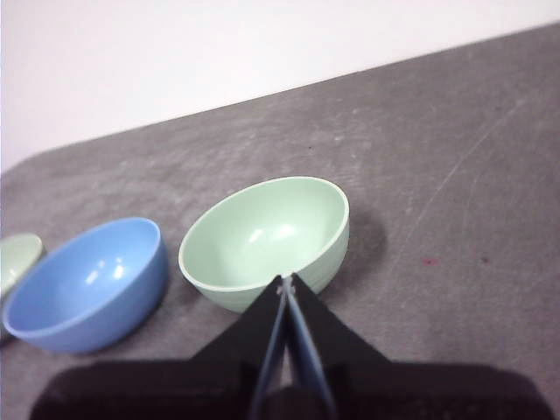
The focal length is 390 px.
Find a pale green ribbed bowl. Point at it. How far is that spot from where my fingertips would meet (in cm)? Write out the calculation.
Where the fingertips would meet: pixel (286, 284), depth ≈ 13.4 cm
Pale green ribbed bowl: pixel (267, 241), depth ≈ 35.9 cm
Ahead = object depth − fingertip depth = 35.9 − 13.4 = 22.5 cm
Right of the fingertips ≈ -1.8 cm
Down from the fingertips ≈ 0.4 cm
Distance = √(ahead² + right² + down²) = √(22.5² + (-1.8)² + 0.4²) = 22.6 cm
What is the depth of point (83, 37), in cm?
78.3
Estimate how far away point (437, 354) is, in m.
0.232
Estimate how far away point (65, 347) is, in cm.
29.0
